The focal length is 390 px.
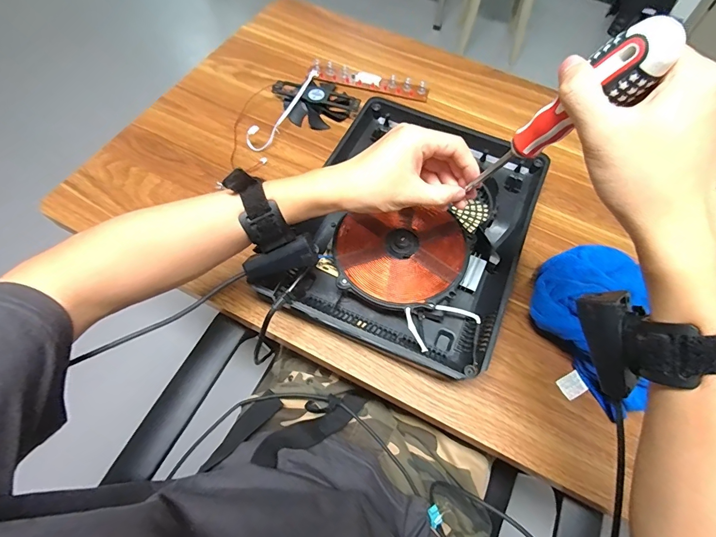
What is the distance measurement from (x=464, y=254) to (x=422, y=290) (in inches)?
2.71

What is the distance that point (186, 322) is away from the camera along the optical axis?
2.862 feet

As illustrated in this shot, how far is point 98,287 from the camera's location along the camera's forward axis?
0.320 metres

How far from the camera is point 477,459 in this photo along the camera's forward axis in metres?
0.506

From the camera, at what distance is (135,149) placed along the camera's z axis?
606 mm

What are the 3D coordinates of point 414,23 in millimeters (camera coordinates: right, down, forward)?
(308, -1322, 2085)

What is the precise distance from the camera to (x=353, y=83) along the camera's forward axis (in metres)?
0.666

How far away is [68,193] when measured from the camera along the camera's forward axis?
0.569 m

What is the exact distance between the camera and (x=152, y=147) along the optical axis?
608 mm

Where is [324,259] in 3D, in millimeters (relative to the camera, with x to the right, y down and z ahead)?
(-40, -11, 483)

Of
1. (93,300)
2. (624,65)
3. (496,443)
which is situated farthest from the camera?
(496,443)

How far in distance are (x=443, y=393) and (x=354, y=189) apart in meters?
0.249

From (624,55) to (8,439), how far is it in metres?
0.451

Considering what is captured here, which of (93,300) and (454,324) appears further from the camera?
(454,324)

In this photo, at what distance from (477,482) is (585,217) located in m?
0.399

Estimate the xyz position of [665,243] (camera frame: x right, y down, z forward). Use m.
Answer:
(0.173, -0.014, 0.207)

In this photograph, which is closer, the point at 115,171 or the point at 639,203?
the point at 639,203

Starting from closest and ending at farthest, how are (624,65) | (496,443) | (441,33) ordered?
(624,65), (496,443), (441,33)

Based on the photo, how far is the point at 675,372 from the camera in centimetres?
20.4

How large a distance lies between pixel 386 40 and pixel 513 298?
1.955 ft

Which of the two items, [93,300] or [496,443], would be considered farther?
[496,443]

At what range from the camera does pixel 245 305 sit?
48.5 centimetres

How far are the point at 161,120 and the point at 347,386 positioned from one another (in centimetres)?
50.5
